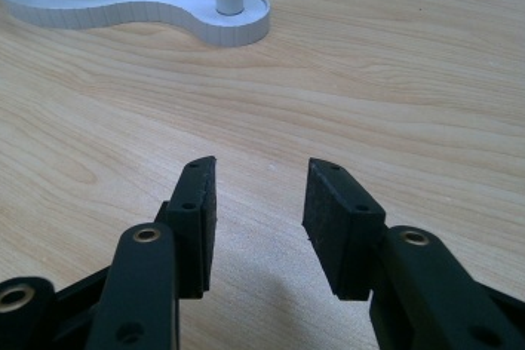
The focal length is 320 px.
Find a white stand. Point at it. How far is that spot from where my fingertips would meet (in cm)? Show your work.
Where the fingertips would meet: at (260, 192), depth ≈ 11.2 cm
White stand: at (226, 20), depth ≈ 22.2 cm
Forward = object depth - fingertip depth = 22.2 - 11.2 = 11.0 cm
Right of the fingertips ≈ -1.5 cm
Down from the fingertips ≈ -11.3 cm
Straight-line distance = sqrt(forward^2 + right^2 + down^2) = sqrt(11.0^2 + (-1.5)^2 + (-11.3)^2) = 15.8 cm
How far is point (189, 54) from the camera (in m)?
0.22
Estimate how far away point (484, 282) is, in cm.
12.5
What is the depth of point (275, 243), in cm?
13.5
